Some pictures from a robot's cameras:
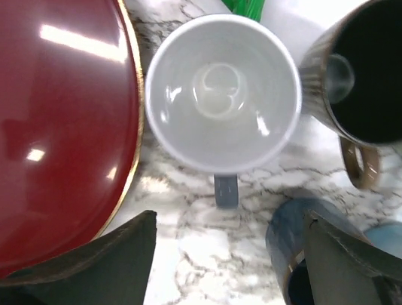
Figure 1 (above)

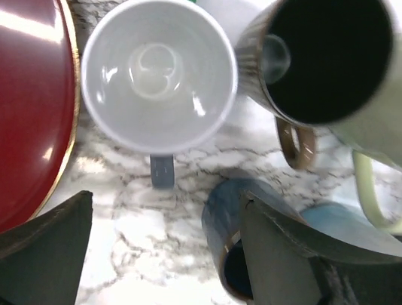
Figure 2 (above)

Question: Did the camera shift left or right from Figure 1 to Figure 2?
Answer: right

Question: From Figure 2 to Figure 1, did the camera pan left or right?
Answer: left

